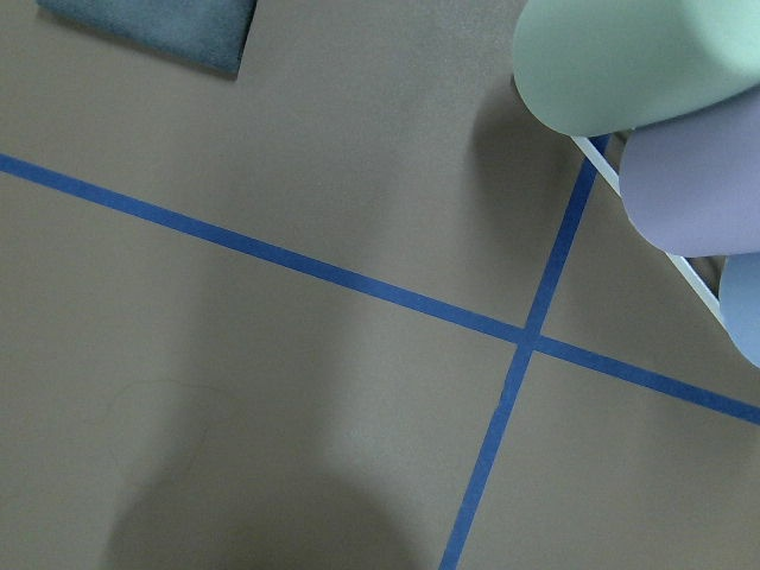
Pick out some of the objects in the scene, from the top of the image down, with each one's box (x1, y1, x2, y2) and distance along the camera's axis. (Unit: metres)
mint green cup: [513, 0, 760, 137]; 0.212 m
white rack: [572, 137, 724, 327]; 0.315 m

